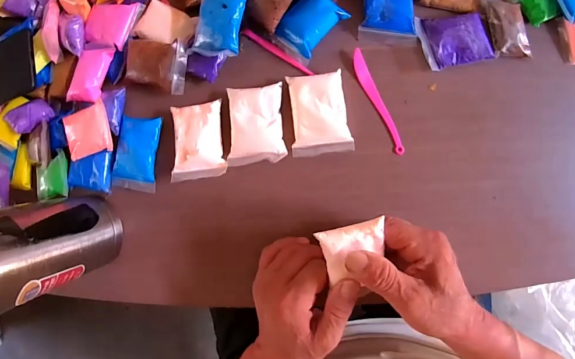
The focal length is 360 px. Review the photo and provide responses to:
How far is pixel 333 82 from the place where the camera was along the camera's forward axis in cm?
30.6

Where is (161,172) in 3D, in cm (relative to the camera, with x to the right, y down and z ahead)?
(-12.3, -0.8, 33.5)

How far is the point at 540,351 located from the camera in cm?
25.2

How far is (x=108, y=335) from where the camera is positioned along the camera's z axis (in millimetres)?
1097

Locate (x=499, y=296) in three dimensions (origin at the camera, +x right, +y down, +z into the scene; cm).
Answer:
(36.9, 20.0, 51.9)

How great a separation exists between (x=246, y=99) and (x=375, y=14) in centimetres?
14.5

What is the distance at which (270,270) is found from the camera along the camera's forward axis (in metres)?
0.303

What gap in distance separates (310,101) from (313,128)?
24 mm

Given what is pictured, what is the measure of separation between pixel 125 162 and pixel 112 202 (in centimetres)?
5.1

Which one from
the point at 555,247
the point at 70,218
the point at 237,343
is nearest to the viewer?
the point at 70,218

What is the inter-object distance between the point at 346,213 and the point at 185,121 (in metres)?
0.174

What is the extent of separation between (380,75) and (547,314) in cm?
45.9

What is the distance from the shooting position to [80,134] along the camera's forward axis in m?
0.317

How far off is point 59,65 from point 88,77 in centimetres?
5.9

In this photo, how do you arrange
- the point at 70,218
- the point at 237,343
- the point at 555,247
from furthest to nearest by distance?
the point at 237,343
the point at 555,247
the point at 70,218

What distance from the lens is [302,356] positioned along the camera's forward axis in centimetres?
27.1

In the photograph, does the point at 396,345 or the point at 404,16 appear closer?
the point at 404,16

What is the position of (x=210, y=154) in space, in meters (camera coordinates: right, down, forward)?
(-0.071, -0.023, 0.322)

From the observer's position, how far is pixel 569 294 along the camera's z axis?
48.8 centimetres

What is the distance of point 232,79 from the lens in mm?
331

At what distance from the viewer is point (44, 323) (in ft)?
3.843

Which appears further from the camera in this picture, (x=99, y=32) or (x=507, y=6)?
(x=99, y=32)
